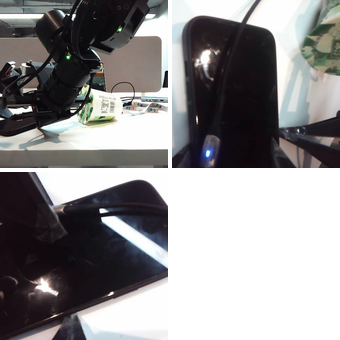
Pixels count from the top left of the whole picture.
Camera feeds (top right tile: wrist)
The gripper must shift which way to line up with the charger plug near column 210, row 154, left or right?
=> left
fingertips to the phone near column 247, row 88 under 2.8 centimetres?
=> Nope.
